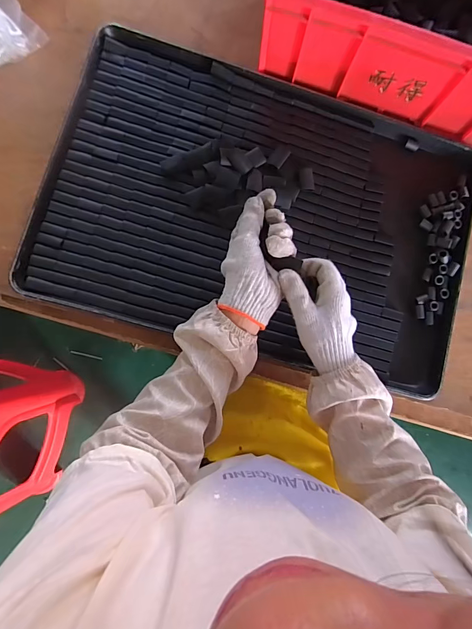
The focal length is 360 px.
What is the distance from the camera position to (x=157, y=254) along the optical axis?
499 millimetres

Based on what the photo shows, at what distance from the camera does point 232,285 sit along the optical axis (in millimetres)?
395

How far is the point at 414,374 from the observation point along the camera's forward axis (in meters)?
0.50

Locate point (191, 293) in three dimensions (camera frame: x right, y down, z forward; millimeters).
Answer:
(-59, -28, 496)

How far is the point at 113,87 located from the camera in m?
0.53

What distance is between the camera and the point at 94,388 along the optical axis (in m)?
1.26

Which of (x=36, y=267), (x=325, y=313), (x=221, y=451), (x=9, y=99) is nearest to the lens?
(x=325, y=313)

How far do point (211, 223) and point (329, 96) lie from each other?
276mm

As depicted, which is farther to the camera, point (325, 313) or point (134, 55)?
point (134, 55)

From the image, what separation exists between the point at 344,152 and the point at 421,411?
1.353 feet

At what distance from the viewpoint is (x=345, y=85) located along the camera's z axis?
1.705ft

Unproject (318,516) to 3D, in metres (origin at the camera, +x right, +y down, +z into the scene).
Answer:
(0.070, 0.169, 0.290)

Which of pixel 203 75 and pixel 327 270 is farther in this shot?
pixel 203 75

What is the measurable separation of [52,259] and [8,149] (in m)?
0.17

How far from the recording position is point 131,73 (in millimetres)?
532

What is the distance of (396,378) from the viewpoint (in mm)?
498

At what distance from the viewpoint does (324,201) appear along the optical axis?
521 mm

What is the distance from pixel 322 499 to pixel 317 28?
21.31 inches

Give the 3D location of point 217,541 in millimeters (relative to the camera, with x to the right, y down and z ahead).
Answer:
(-11, 156, 243)

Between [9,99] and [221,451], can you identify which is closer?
[221,451]

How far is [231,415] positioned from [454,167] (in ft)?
1.70

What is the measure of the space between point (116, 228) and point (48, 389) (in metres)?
0.81

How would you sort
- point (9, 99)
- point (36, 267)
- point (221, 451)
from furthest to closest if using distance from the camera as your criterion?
1. point (9, 99)
2. point (36, 267)
3. point (221, 451)
